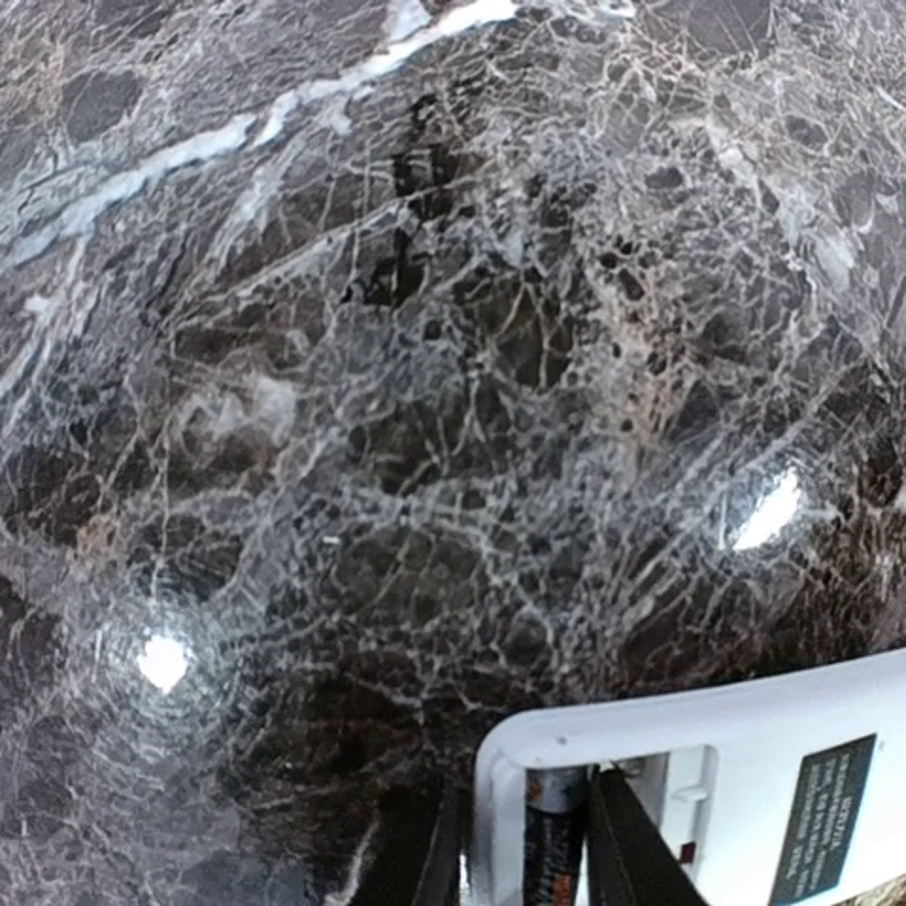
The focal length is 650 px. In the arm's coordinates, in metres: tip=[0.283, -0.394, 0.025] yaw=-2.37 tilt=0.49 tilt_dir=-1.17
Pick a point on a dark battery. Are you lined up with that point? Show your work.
Dark battery: pixel (555, 840)
Going straight down, the gripper lands at: (524, 799)
Error right in the image ≈ 0.003 m
Error up in the image ≈ -0.004 m
Image right, in the arm's axes = (cos(yaw), sin(yaw)) = (cos(-2.37), sin(-2.37)) = (-0.717, -0.697)
Image up, in the arm's axes = (-sin(yaw), cos(yaw)) = (0.697, -0.717)
Move = error right * image right + error up * image up = 0.003 * (-0.717, -0.697) + (-0.004) * (0.697, -0.717) = (-0.005, 0.001) m
Goal = tip + move = (0.283, -0.394) + (-0.005, 0.001) = (0.278, -0.393) m
Distance to move = sqrt((-0.005)^2 + 0.001^2) = 0.005 m
Lined up (within 0.02 m)? 0.005 < 0.02, so yes
